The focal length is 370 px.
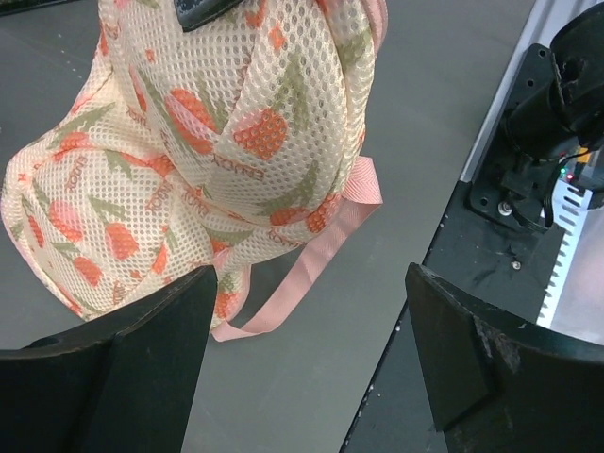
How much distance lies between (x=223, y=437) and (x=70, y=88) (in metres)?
0.318

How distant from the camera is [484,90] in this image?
1.217ft

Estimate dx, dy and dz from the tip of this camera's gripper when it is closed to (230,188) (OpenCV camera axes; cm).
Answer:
(-3.3, -3.5, 0.5)

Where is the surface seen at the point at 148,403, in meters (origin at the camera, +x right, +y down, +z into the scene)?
(-0.038, 0.043, 0.089)

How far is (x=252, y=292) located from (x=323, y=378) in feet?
0.300

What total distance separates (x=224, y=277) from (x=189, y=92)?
0.132 m

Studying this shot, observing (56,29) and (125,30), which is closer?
(125,30)

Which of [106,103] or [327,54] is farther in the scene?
[106,103]

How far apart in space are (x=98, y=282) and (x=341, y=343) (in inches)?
7.43

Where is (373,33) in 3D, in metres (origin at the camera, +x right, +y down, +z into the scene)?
(0.020, -0.059, 0.112)

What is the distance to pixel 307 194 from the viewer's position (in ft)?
0.480

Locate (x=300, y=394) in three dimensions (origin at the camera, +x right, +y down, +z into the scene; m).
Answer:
(-0.005, 0.135, 0.295)

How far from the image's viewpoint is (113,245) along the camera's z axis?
23.3 centimetres

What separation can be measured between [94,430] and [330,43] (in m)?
0.113

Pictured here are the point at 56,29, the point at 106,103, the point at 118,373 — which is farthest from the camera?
the point at 56,29

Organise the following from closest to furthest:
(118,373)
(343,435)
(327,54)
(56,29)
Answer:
(118,373), (327,54), (343,435), (56,29)

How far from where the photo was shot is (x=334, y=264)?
1.044 ft

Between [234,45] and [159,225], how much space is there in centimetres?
14.2

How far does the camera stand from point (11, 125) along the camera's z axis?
0.999ft

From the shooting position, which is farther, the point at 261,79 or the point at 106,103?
the point at 106,103

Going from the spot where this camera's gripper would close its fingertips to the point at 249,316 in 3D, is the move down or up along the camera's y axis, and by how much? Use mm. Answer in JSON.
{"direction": "down", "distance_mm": 54}

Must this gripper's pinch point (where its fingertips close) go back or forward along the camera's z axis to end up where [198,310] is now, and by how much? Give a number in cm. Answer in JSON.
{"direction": "back", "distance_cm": 2.2}

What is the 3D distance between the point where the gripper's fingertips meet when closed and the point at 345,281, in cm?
17.3

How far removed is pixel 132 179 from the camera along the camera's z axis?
0.225 meters

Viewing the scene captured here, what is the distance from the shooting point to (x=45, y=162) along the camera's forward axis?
23.8cm

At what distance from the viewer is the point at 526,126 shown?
32.4cm

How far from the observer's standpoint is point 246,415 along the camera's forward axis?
0.287m
